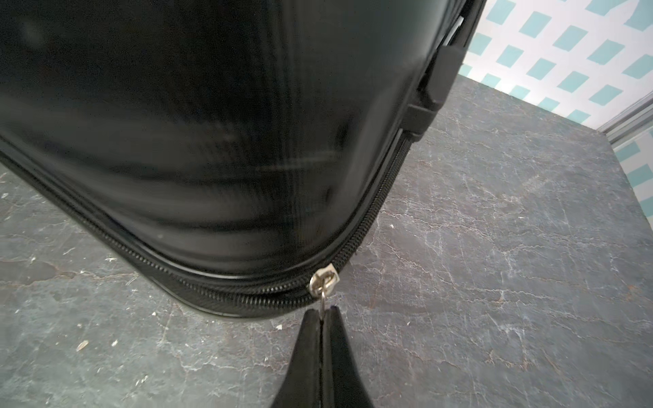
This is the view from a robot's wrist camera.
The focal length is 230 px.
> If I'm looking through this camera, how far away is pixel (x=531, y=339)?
0.212 metres
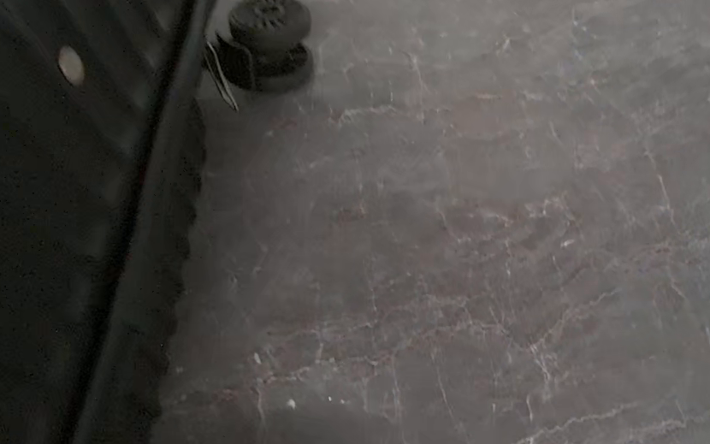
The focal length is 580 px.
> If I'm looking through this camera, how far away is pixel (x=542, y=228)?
0.341 metres
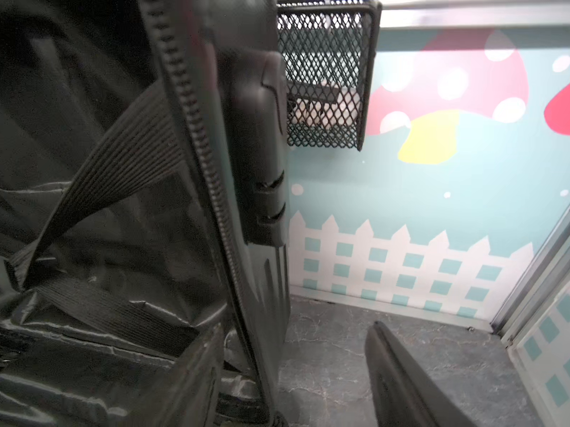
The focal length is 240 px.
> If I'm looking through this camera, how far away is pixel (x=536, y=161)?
0.292 metres
